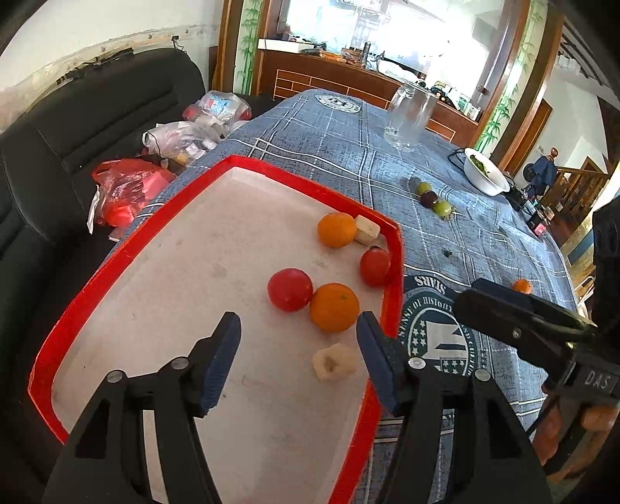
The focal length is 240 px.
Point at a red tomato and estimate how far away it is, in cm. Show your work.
Position in the image: (289, 287)
Edge pixels: (269, 297), (311, 283)
Apparent span = √((311 − 269)² + (297 − 283)²) = 44 px
Actual span ≈ 3.1 cm
Distance from the camera = focal length × actual span ÷ apparent span = 240 × 3.1 ÷ 44 = 16.9 cm
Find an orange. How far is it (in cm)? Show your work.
Position in the image: (334, 305)
Edge pixels: (334, 283), (334, 332)
Apparent span = 332 − 283 = 49 px
Actual span ≈ 3.4 cm
Distance from the camera = focal length × actual span ÷ apparent span = 240 × 3.4 ÷ 49 = 16.7 cm
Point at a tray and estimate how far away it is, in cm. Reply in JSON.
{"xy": [283, 436], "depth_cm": 11.6}
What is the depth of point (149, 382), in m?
0.063
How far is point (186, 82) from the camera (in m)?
0.816
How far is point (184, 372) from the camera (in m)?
0.067
